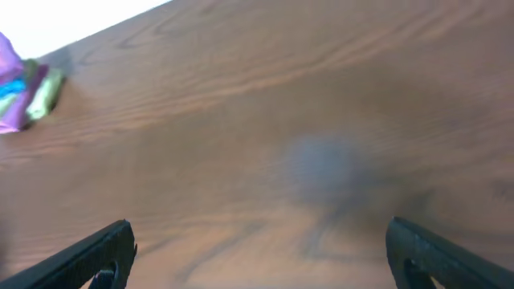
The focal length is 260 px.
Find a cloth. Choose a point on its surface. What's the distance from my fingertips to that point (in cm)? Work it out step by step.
Where the fingertips would meet: pixel (254, 239), depth ~ 9.5 cm
Cloth: pixel (40, 107), depth ~ 50.1 cm
Ahead = object depth - fingertip depth = 50.1 - 9.5 = 40.6 cm
Right of the fingertips ~ -41.5 cm
Down from the fingertips ~ -10.4 cm
Distance = sqrt(ahead**2 + right**2 + down**2) = sqrt(40.6**2 + (-41.5)**2 + (-10.4)**2) = 59.0 cm
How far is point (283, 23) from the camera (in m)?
0.414
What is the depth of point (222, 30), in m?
0.459
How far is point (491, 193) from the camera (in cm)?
21.7
